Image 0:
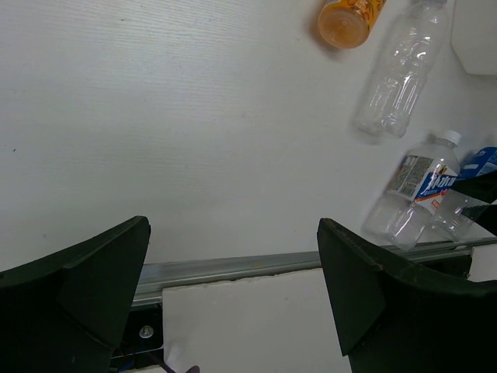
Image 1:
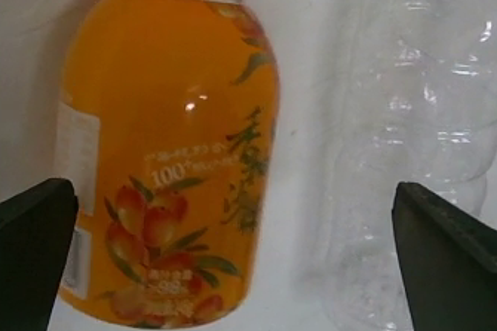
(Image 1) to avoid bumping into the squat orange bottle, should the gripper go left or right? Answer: right
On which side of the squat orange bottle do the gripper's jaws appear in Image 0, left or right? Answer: left
